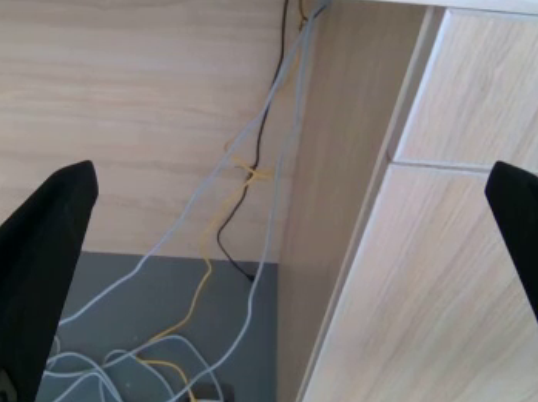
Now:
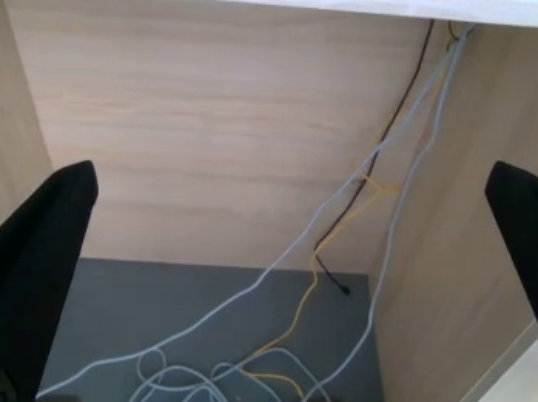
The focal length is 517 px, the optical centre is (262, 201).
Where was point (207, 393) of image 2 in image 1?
[96, 379]
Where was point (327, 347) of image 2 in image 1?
[225, 335]
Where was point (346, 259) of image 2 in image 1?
[250, 247]
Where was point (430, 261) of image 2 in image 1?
[297, 246]
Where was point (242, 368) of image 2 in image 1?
[135, 355]
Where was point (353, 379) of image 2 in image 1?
[248, 367]
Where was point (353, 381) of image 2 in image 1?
[247, 369]
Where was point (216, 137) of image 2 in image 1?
[98, 122]
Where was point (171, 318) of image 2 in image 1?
[73, 304]
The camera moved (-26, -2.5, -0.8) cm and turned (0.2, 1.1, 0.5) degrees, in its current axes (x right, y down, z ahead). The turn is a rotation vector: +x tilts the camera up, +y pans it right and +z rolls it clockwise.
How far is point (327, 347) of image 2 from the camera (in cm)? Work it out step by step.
Match in image 1: (225, 335)
Lens distortion: small
Without the rotation = (225, 335) rotated by (-0.2, -1.1, -0.5) degrees = (216, 337)
Disparity in x = 216 - 327 = -111 px
Pixels from centre = 216 - 262 = -46 px
Depth = (focal length * move right - pixels from centre * move ahead) / disparity = (517 * (-26) - (-46) * (-0.8)) / (-111) = (-13442 - 36.8) / (-111) = -13478.8 / (-111) = 121.4 cm
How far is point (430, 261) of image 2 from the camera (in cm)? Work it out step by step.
Match in image 1: (297, 246)
Lens distortion: small
Without the rotation = (297, 246) rotated by (-0.2, -1.1, -0.5) degrees = (287, 248)
Disparity in x = 287 - 430 = -143 px
Pixels from centre = 287 - 262 = 25 px
Depth = (focal length * move right - pixels from centre * move ahead) / disparity = (517 * (-26) - 25 * (-0.8)) / (-143) = (-13442 - (-20)) / (-143) = -13422 / (-143) = 93.9 cm
